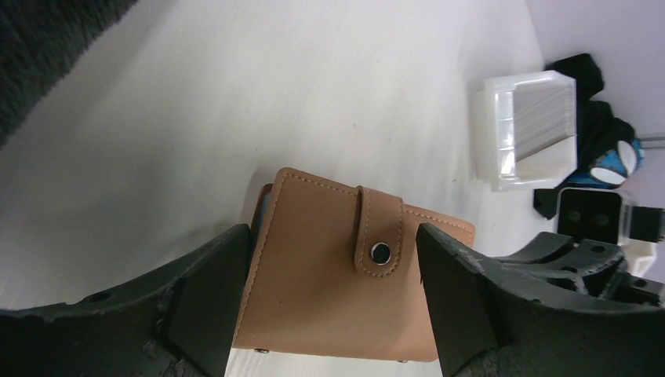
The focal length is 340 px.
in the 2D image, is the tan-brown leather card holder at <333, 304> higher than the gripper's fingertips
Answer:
No.
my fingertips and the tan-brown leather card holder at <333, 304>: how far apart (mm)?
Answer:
The gap is 32 mm.
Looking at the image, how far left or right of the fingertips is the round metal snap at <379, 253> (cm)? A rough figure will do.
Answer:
That's 2 cm right.
